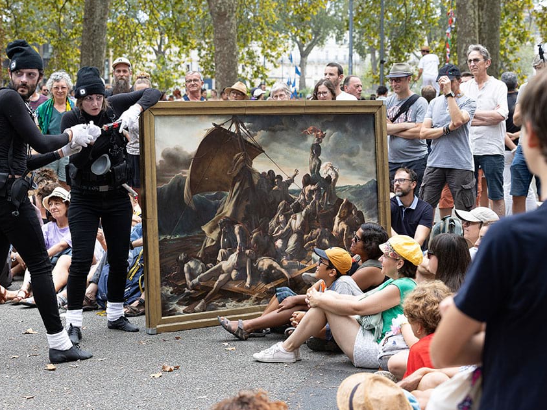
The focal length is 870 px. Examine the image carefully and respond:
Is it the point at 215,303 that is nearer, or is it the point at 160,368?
the point at 160,368

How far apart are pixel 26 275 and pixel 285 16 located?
65.6 metres

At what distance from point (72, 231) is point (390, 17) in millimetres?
27416

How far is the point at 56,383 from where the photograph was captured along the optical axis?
5.84 metres

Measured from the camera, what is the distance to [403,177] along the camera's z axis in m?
8.26

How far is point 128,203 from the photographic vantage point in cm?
709

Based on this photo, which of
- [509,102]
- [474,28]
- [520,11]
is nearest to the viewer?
[509,102]

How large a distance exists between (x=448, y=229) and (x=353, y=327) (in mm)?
1626

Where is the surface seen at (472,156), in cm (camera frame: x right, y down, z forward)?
(211, -52, 922)

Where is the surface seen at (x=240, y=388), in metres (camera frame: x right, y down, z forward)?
(-0.22, 1.21, 5.71)

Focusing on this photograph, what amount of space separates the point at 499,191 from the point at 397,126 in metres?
1.47

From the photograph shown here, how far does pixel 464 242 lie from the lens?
213 inches

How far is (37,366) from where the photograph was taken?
6306mm

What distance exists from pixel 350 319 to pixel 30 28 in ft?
110

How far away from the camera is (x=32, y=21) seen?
28527 millimetres

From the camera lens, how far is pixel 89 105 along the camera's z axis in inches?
265

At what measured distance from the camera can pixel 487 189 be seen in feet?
33.8

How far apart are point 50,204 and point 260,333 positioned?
3013mm

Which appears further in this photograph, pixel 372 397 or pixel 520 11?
pixel 520 11

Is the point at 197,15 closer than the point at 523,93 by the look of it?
No

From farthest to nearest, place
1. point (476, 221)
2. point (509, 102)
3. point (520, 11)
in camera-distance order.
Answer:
point (520, 11) > point (509, 102) > point (476, 221)

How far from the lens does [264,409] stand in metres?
2.60

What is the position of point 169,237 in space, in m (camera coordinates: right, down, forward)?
(-0.88, 0.28, 7.34)
